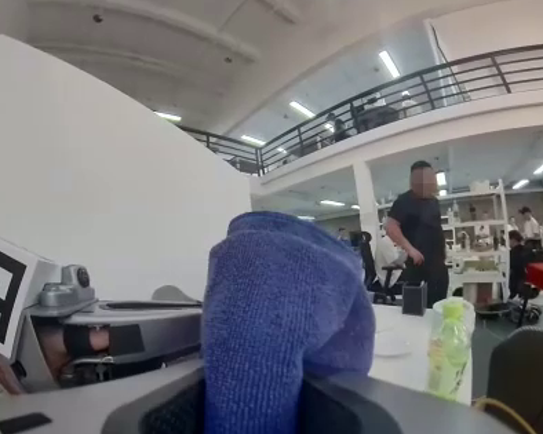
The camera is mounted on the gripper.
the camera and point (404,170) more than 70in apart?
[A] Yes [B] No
[A] Yes
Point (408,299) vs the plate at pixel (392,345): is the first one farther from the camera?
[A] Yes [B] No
[A] Yes
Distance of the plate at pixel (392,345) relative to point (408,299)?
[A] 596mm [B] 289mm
[B] 289mm
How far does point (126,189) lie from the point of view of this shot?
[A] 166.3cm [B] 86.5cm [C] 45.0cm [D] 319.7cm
[A] 166.3cm
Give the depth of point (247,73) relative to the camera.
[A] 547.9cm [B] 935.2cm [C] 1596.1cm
[A] 547.9cm
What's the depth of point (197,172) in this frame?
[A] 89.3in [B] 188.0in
[A] 89.3in
